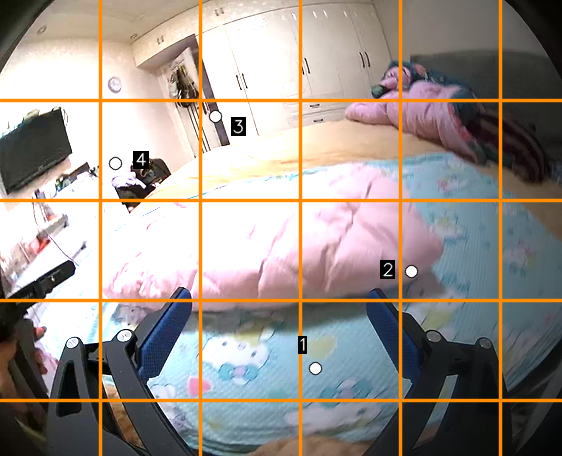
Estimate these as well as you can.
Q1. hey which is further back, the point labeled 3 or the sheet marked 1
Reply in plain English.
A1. Farther: the point labeled 3

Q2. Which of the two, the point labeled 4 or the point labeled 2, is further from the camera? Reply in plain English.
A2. My answer is the point labeled 4.

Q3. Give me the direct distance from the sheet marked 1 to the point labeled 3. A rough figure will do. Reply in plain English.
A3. It's about 3.09 meters.

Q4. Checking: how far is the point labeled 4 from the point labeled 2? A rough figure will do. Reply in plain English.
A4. Looks like 2.63 meters.

